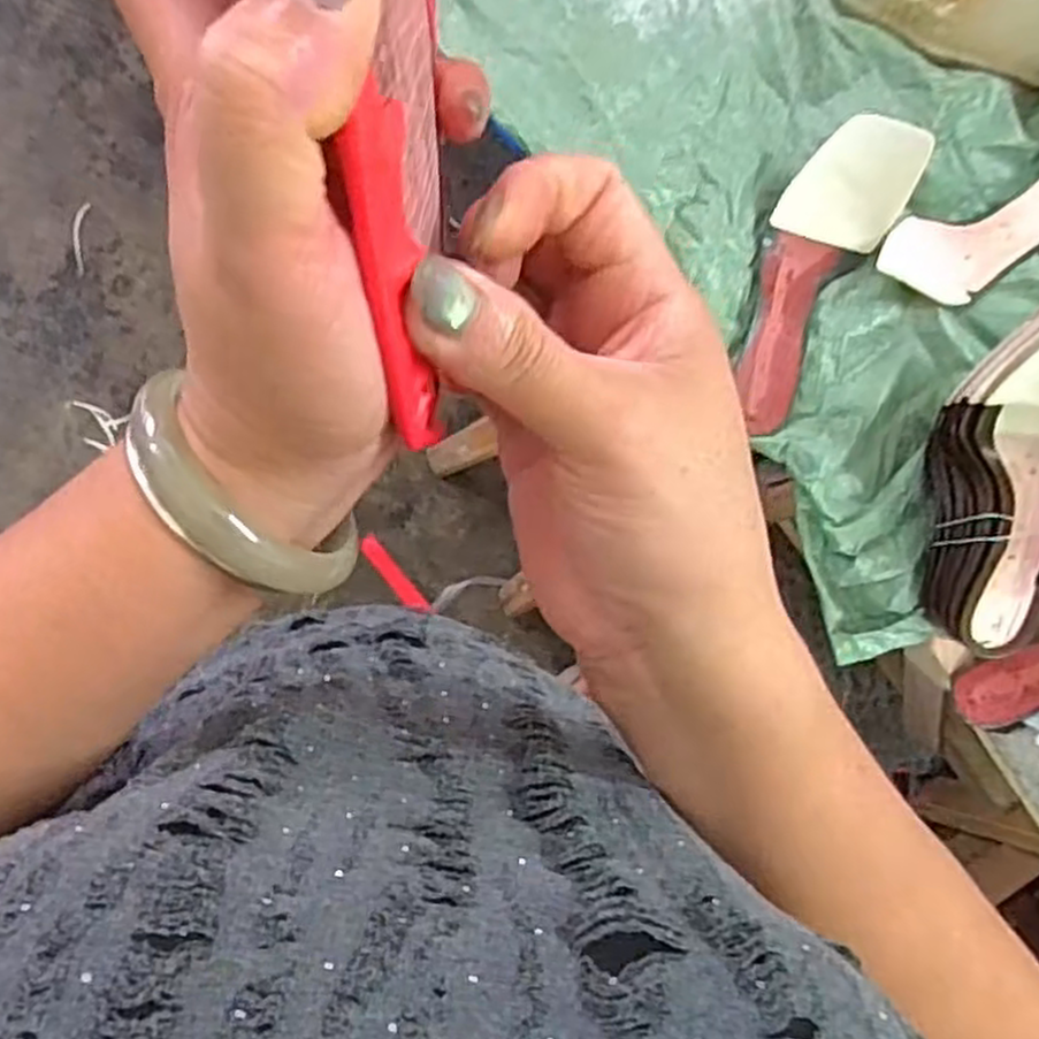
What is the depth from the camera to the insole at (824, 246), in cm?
67.5
